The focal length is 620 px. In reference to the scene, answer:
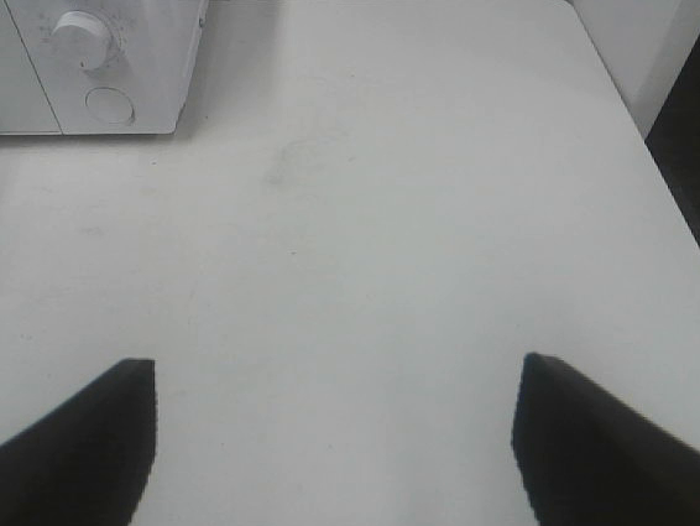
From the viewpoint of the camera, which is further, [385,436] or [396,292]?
[396,292]

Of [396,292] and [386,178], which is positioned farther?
[386,178]

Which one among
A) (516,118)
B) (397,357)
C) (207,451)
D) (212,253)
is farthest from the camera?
(516,118)

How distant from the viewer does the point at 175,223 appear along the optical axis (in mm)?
471

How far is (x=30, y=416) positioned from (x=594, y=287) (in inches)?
14.88

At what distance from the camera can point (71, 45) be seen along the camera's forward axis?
1.394ft

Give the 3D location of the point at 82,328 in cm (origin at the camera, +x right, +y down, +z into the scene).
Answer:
(-17.8, 4.4, 41.2)

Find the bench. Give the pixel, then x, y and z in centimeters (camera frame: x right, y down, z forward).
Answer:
(374, 215), at (1.9, -3.7, 48.1)

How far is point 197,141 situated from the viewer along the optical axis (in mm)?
530

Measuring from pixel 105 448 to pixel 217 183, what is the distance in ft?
1.380

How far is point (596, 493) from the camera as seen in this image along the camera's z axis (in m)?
0.092

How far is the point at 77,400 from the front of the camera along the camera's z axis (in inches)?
3.82

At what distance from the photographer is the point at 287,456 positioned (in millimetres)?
362

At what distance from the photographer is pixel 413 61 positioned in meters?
0.612

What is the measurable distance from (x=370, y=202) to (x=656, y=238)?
8.53 inches

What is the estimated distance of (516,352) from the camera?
40.8cm

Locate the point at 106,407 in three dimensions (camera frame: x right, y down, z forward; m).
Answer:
(-0.037, 0.022, 0.095)

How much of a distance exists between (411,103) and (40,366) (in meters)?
0.376
